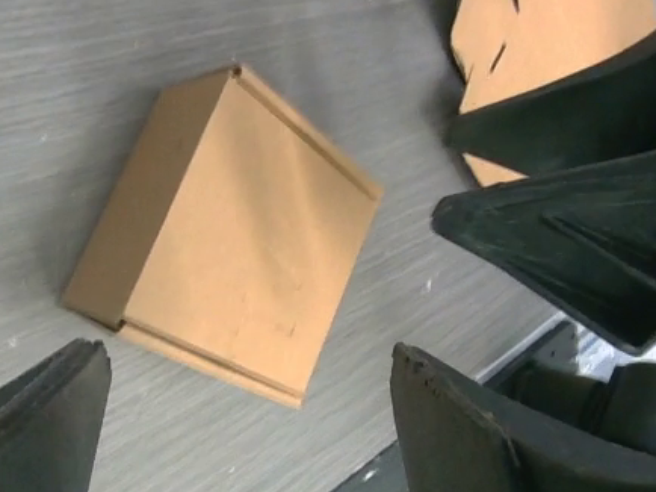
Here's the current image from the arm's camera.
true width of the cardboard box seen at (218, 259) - 11.1 centimetres
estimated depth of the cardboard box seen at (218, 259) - 23.3 centimetres
